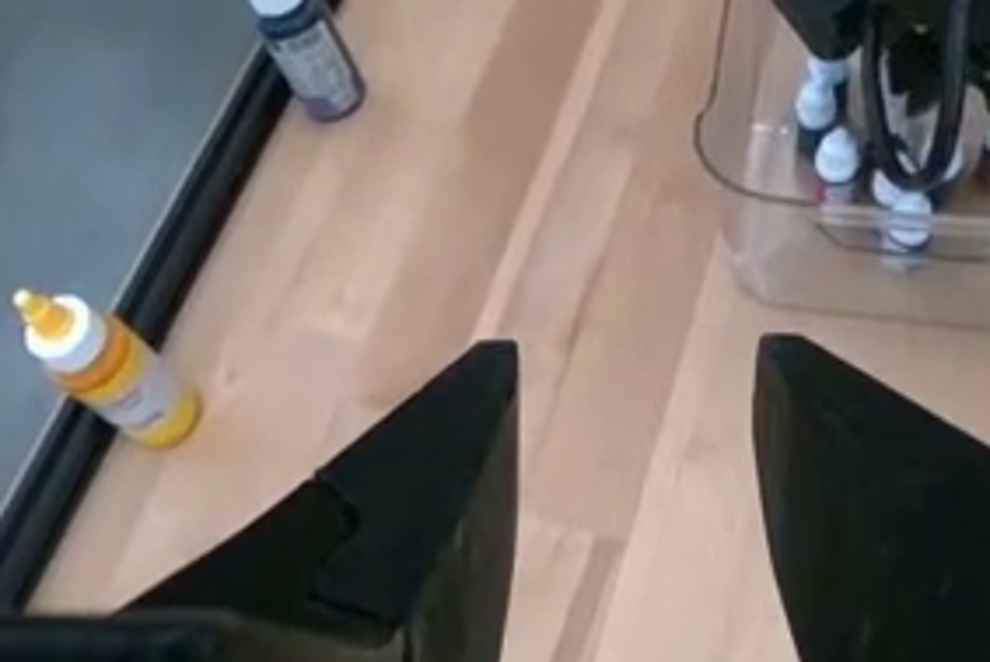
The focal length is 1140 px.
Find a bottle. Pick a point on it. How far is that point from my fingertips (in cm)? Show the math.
Where the fingertips would meet: at (651, 391), depth ≈ 11.0 cm
Bottle: at (103, 362), depth ≈ 44.8 cm
Ahead = object depth − fingertip depth = 44.8 − 11.0 = 33.8 cm
Right of the fingertips ≈ -18.6 cm
Down from the fingertips ≈ 4.8 cm
Total distance = √(ahead² + right² + down²) = √(33.8² + (-18.6)² + 4.8²) = 38.9 cm
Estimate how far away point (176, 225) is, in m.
0.55
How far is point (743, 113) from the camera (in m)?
0.55
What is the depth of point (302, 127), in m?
0.59
